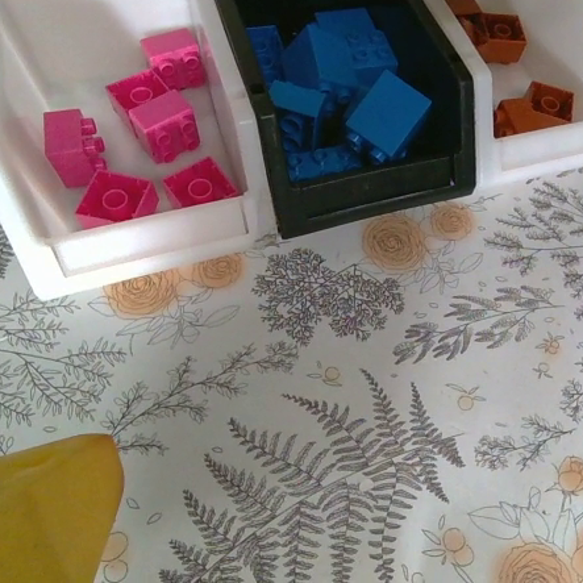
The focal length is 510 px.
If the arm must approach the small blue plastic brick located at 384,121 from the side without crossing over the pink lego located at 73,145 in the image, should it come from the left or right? Right
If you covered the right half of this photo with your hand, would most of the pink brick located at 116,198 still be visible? Yes
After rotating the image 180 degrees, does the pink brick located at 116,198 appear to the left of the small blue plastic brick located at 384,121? No
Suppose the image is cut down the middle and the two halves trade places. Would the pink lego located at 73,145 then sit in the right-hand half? Yes
